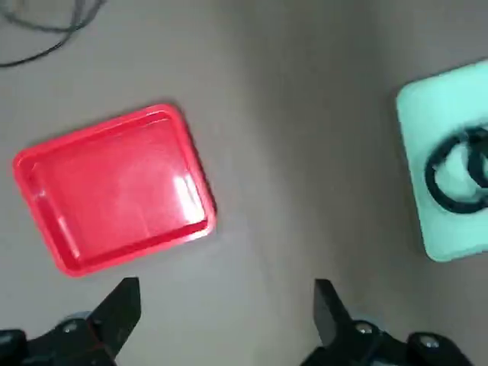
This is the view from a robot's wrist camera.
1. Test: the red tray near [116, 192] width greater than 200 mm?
yes
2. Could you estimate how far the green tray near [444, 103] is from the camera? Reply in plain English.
580 mm.
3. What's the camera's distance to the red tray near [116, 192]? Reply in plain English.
The camera is 581 mm from the red tray near [116, 192].
